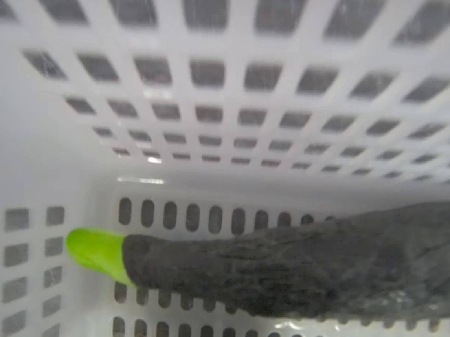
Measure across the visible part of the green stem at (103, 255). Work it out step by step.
Physical span ≈ 1.4 cm
Endpoints: (97, 270), (114, 233)
Span in pixels = sqrt((114 - 97)^2 + (270 - 233)^2) = 41 px
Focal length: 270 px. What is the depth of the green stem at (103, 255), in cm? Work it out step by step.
Depth = focal length * physical span / span in pixels = 270 * 1.4 / 41 = 9.2 cm
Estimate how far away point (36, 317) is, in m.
0.10
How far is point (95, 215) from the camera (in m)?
0.11
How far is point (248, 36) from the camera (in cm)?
4.1
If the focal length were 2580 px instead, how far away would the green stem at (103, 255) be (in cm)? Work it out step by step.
Depth = focal length * physical span / span in pixels = 2580 * 1.4 / 41 = 88.1 cm
